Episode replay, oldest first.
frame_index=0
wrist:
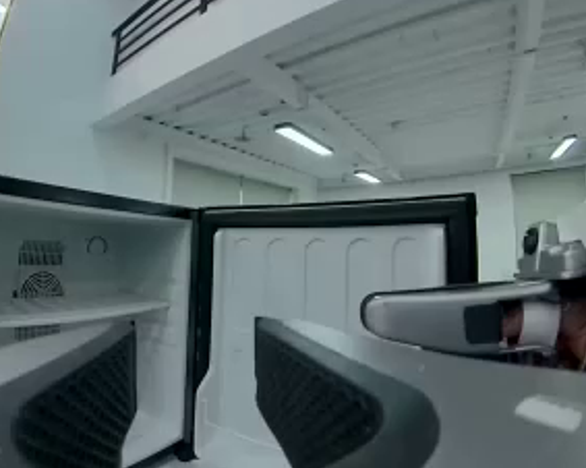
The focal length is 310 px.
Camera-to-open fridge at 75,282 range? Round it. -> Approx. 20 inches
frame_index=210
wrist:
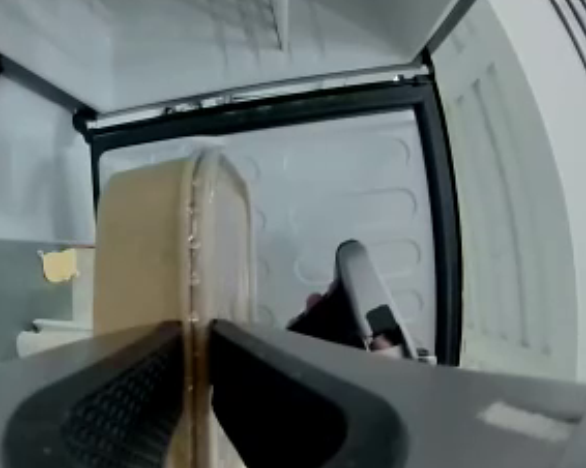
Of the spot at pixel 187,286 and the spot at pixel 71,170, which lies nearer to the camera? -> The spot at pixel 187,286
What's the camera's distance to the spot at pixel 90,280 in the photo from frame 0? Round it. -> Approx. 21 inches
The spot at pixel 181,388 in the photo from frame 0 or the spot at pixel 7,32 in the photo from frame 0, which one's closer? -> The spot at pixel 181,388 in the photo from frame 0
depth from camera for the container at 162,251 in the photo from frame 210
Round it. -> Approx. 4 inches
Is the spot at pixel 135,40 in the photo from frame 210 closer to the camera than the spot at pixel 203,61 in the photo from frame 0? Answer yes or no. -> Yes
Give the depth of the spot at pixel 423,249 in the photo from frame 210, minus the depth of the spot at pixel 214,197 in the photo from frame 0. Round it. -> -150 inches
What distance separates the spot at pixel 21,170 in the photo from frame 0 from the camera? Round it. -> Approx. 80 inches
